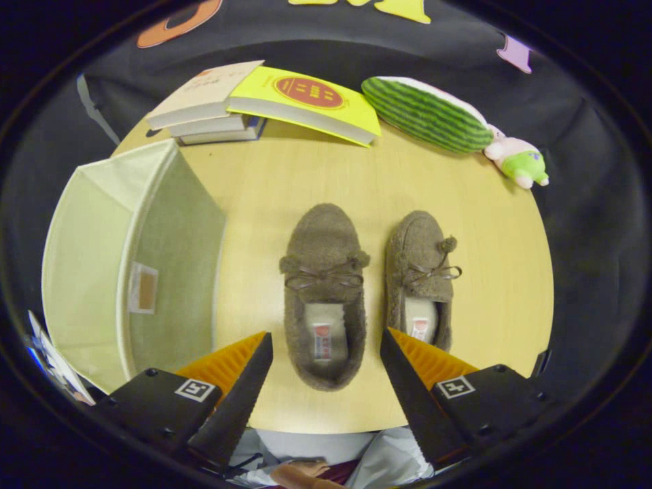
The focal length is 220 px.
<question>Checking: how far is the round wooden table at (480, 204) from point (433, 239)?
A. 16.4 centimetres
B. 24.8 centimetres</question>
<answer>B. 24.8 centimetres</answer>
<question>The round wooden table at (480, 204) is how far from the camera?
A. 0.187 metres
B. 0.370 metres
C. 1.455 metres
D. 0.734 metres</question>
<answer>B. 0.370 metres</answer>
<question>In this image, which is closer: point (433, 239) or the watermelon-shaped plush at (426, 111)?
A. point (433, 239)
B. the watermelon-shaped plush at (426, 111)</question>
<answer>A. point (433, 239)</answer>
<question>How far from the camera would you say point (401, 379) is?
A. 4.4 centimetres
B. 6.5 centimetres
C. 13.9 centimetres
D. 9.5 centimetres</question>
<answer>D. 9.5 centimetres</answer>
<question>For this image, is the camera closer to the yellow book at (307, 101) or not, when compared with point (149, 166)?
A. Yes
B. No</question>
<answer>B. No</answer>
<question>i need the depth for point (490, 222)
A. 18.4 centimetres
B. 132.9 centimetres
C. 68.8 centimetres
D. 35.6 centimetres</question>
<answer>D. 35.6 centimetres</answer>
